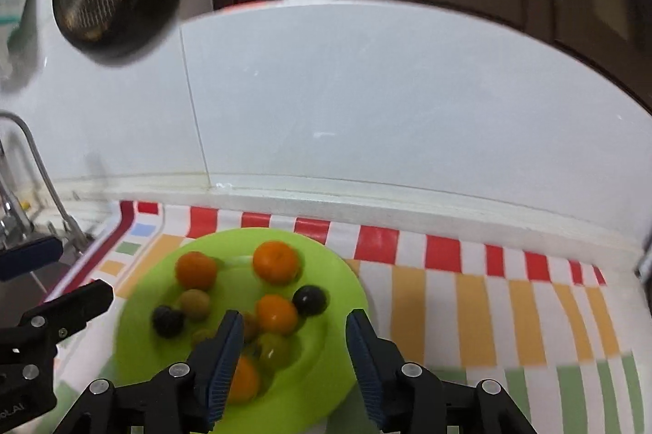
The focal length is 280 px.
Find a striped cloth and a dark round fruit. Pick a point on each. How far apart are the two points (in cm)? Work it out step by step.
Striped cloth: at (530, 321), depth ≈ 19.7 cm
Dark round fruit: at (309, 299), depth ≈ 21.6 cm
Gap across the image ≈ 22.5 cm
Depth gap = 21.6 − 19.7 = 1.9 cm
Total distance = √(gap across the image² + depth gap²) = √(22.5² + 1.9²) = 22.6 cm
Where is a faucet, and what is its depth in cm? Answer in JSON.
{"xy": [78, 237], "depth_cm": 33.3}
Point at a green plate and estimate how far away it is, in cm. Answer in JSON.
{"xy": [302, 394], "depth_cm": 17.1}
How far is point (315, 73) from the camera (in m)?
0.221
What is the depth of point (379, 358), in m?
0.084
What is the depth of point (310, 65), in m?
0.216
